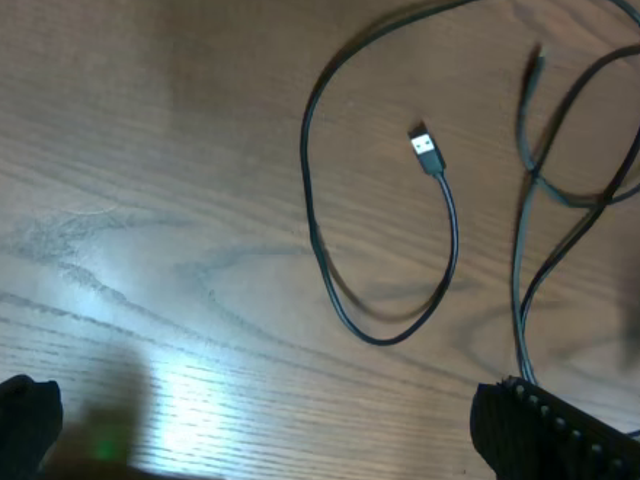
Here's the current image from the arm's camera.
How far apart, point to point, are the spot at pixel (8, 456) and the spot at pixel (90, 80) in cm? roughly 24 centimeters
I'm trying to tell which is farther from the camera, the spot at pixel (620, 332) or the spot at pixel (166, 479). the spot at pixel (620, 332)
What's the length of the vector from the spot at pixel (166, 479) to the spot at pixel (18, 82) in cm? roughly 28 centimeters
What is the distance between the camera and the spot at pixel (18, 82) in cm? roughly 25 centimeters
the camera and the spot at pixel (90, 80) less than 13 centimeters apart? no
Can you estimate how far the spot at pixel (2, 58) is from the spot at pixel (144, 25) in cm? roughly 8 centimeters
